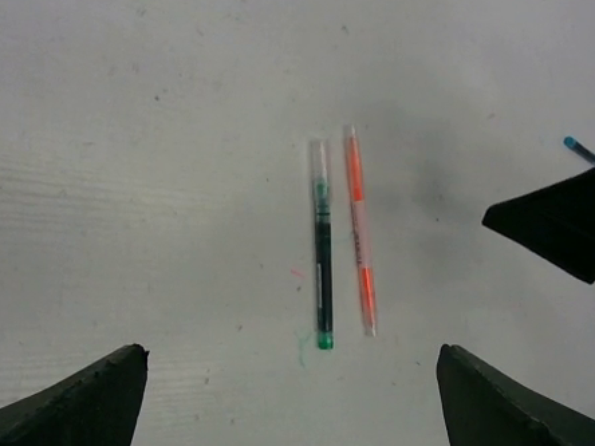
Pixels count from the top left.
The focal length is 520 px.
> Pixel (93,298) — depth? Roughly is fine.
265 mm
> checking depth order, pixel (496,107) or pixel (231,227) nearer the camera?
pixel (231,227)
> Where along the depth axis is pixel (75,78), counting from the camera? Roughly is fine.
267 mm
